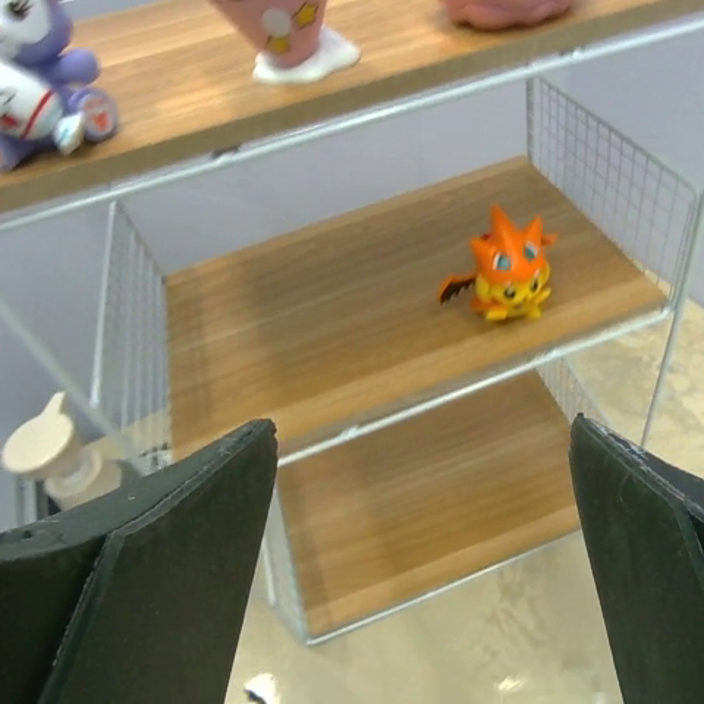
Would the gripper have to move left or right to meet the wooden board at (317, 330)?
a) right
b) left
b) left
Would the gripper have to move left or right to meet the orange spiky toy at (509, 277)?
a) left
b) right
b) right
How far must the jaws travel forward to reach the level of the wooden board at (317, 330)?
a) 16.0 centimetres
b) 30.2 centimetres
a) 16.0 centimetres
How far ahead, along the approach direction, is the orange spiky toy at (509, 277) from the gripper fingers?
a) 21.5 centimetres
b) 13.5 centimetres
b) 13.5 centimetres
